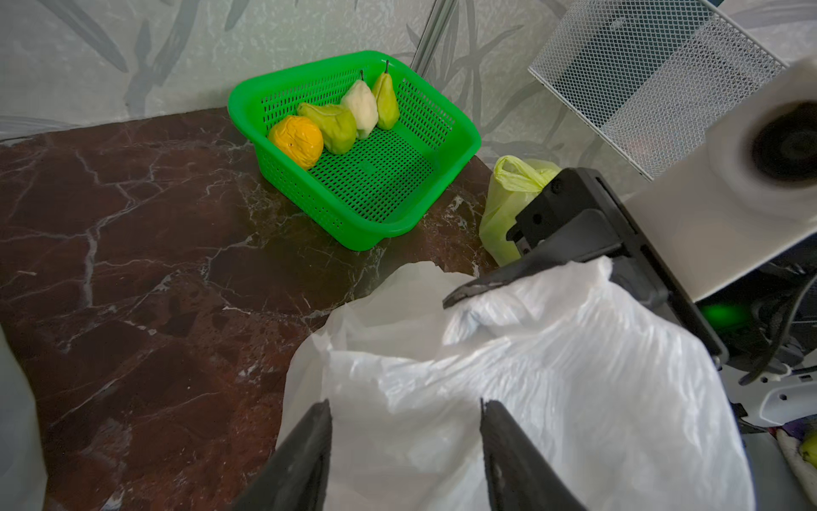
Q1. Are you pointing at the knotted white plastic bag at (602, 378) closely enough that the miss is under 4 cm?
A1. no

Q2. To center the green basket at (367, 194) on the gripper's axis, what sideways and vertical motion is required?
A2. 6.4 cm left; 4.2 cm down

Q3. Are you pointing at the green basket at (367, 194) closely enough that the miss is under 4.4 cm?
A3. no

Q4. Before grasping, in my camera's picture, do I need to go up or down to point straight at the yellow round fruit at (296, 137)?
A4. up

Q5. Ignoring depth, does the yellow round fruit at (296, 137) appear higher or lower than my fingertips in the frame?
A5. higher

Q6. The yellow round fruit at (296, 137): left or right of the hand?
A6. left

